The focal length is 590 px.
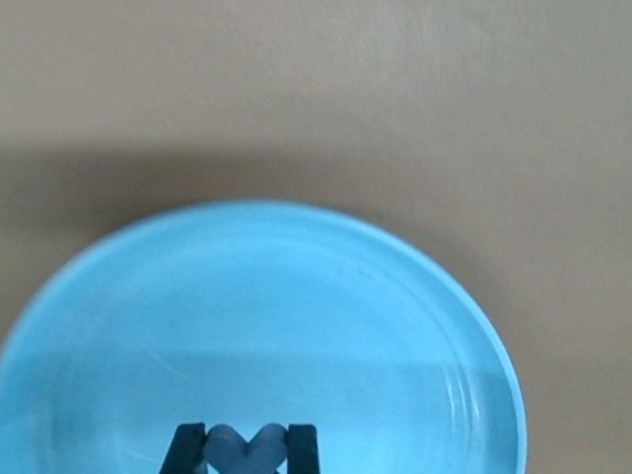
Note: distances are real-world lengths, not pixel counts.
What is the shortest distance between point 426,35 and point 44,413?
195mm

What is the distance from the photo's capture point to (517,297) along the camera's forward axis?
0.23 meters

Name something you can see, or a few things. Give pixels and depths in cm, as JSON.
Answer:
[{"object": "blue plate", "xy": [251, 321], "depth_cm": 21.9}]

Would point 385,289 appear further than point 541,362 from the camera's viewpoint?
No

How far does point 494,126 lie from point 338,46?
63 mm

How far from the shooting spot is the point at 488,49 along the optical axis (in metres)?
0.21

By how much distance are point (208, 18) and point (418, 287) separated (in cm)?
11.8

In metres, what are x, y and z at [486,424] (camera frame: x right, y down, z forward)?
(0.064, 0.070, 0.222)

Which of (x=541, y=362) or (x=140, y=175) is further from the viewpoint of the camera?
(x=541, y=362)

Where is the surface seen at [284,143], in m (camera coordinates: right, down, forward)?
(-0.011, -0.033, 0.210)

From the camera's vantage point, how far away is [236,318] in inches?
8.59

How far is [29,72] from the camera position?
19.9 cm

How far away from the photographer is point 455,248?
22.3 cm

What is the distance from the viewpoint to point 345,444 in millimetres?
233

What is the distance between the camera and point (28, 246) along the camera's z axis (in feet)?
0.70

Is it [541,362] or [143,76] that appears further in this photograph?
[541,362]

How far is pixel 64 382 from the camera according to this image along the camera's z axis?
21.4 centimetres

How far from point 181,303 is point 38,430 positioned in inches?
2.87
